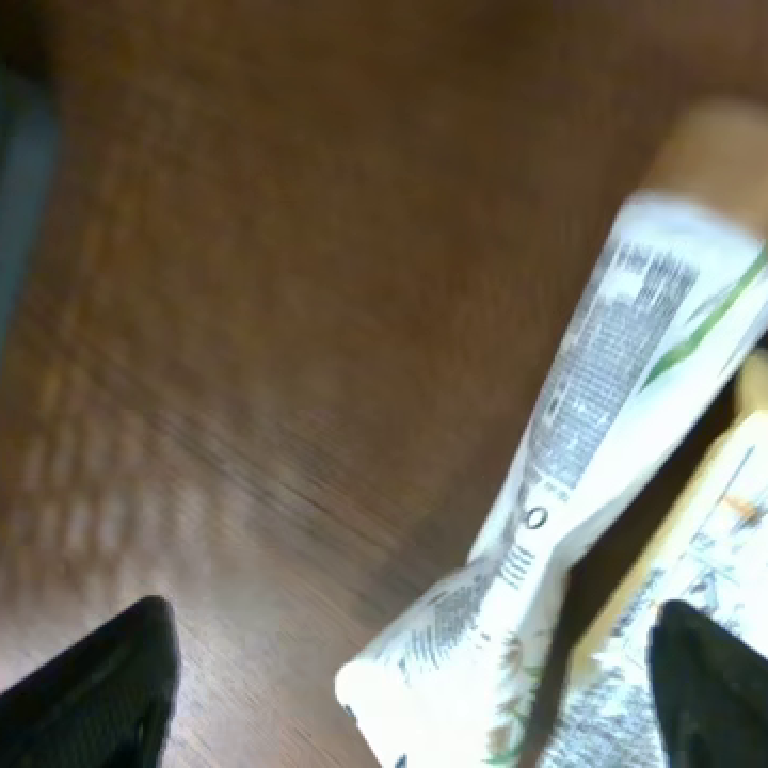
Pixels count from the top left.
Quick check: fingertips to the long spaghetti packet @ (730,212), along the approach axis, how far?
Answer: Close to 99 millimeters.
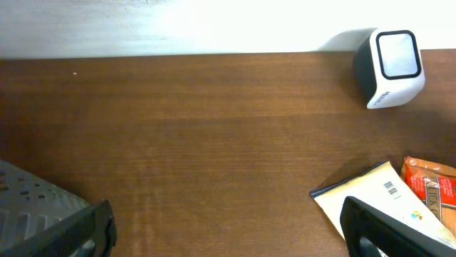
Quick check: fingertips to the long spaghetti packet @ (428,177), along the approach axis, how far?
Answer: Close to 221 millimeters.
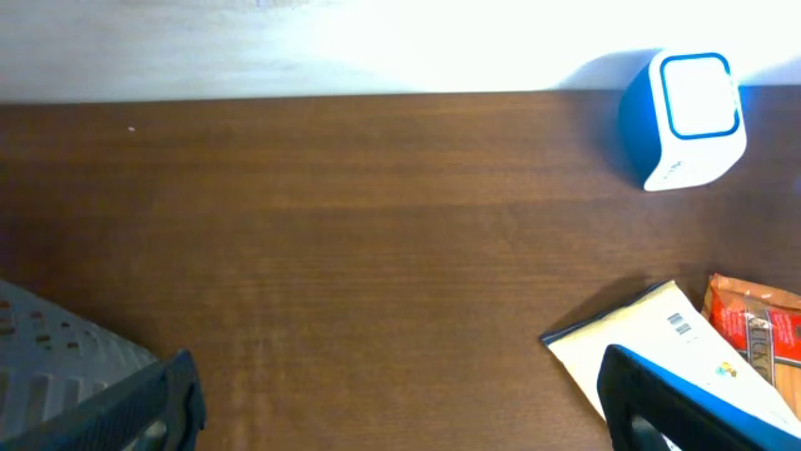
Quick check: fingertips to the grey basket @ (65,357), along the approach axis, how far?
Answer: Close to 93 millimeters.
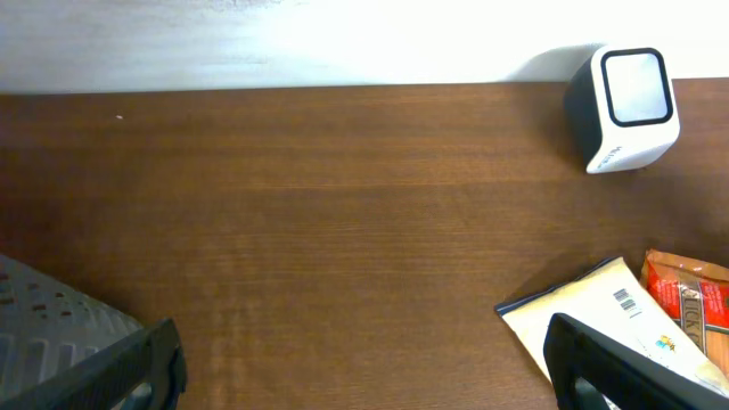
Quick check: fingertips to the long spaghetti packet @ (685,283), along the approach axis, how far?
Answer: Close to 221 millimeters.
